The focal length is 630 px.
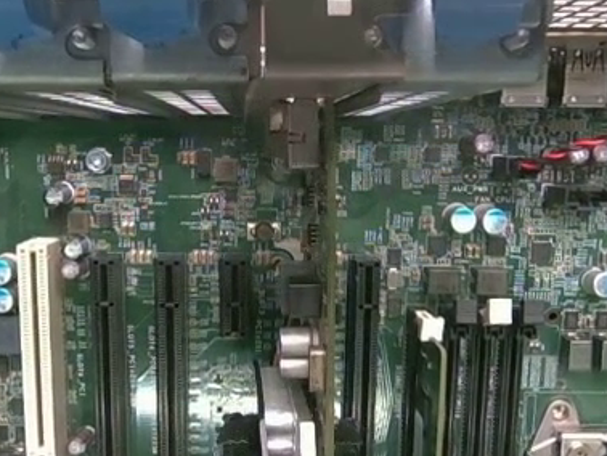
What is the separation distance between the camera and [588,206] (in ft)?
0.675

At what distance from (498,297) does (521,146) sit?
0.049 m

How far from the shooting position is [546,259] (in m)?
0.210

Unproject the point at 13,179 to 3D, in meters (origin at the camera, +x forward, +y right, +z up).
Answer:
(0.195, -0.093, 0.016)

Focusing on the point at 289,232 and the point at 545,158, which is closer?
the point at 545,158

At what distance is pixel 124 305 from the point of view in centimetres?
20.2

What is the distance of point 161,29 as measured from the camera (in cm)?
8.1

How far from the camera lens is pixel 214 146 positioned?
7.84 inches

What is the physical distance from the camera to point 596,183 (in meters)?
0.209

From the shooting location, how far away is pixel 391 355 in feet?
0.692

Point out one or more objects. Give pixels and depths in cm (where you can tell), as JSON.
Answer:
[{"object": "green motherboard", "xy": [207, 206], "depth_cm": 20.1}, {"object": "gpu", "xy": [321, 317]}]

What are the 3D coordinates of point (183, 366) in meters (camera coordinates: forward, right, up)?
(0.206, -0.040, -0.046)

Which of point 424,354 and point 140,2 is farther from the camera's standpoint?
point 424,354

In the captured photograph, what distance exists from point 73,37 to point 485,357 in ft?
0.553

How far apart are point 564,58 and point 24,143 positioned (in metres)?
0.165

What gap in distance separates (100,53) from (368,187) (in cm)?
12.6

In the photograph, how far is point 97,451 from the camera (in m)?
0.207

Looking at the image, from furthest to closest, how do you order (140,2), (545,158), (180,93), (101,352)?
(101,352)
(545,158)
(180,93)
(140,2)
